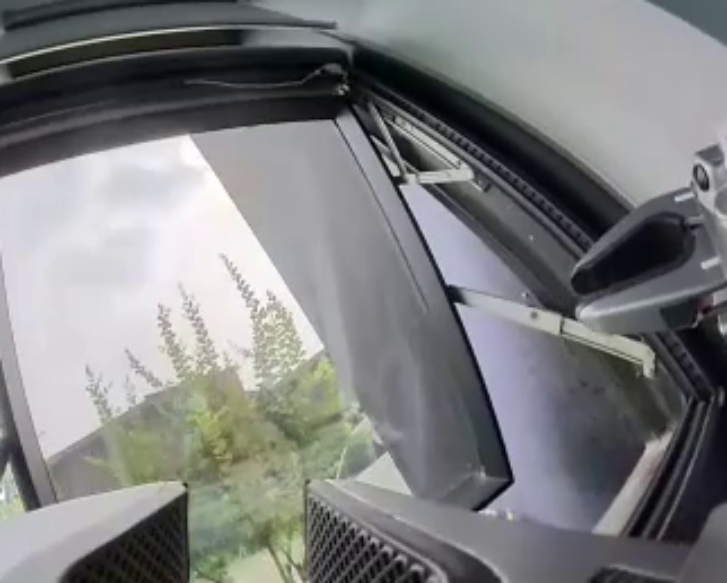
Input: Distance from camera to the dark horizontal bar seen at (165, 102): does it exceed 20 centimeters?
Output: Yes.
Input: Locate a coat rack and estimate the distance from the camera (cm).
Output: No coat rack in view, so I can't say.
